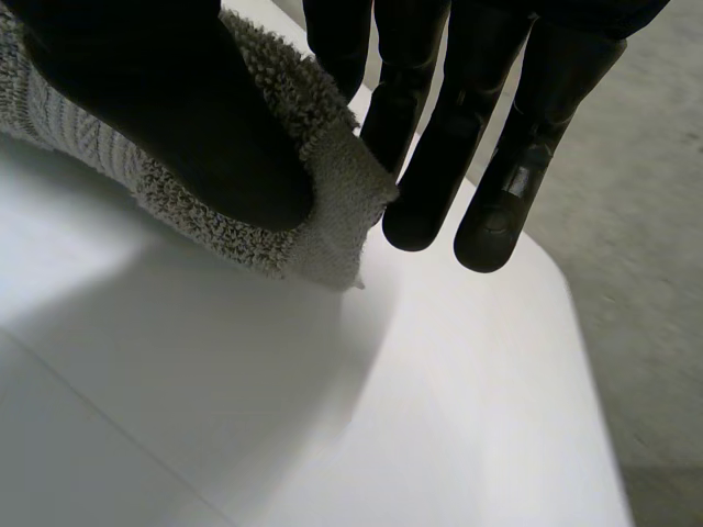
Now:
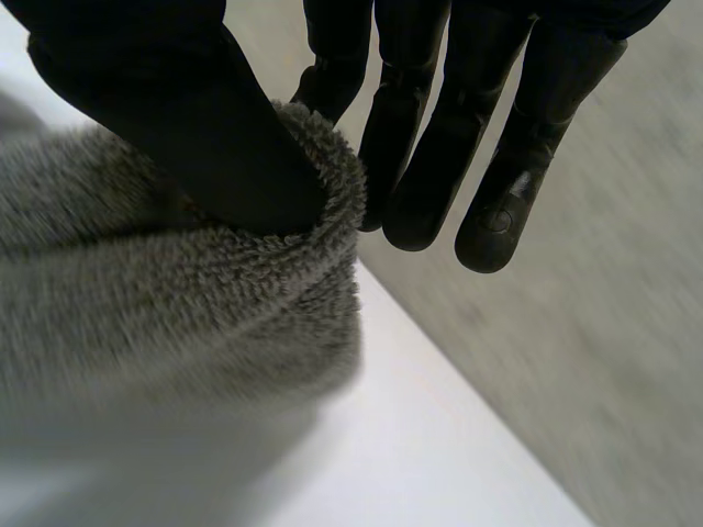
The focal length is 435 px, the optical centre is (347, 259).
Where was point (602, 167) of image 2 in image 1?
out of view
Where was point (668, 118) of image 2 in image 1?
out of view
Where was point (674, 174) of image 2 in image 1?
out of view
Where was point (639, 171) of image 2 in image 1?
out of view
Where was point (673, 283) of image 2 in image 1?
out of view
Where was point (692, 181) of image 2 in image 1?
out of view
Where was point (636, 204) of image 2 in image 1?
out of view
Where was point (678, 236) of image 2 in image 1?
out of view
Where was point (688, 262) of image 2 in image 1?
out of view
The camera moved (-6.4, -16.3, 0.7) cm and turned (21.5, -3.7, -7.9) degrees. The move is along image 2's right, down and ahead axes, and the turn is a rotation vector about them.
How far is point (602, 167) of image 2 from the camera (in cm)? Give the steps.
Match in image 1: out of view, so can't triangulate
Depth by eye: about 54.2 cm
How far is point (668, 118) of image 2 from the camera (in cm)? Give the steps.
Match in image 1: out of view, so can't triangulate
Depth by eye: about 51.2 cm
